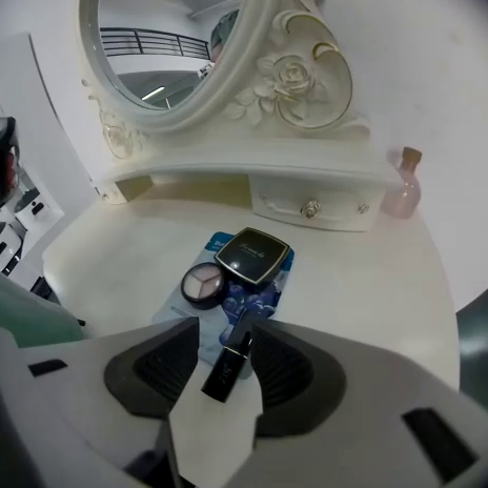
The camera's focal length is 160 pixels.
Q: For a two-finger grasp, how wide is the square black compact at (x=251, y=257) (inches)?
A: Somewhere near 2.7 inches.
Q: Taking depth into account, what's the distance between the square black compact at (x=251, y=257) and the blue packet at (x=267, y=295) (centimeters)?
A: About 4.4 centimeters apart.
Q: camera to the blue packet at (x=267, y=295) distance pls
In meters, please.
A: Roughly 0.154 meters.
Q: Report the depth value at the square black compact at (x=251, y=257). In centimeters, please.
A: Looks like 17.1 centimeters.
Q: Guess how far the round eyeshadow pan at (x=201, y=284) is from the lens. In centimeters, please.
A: About 16.4 centimeters from the camera.
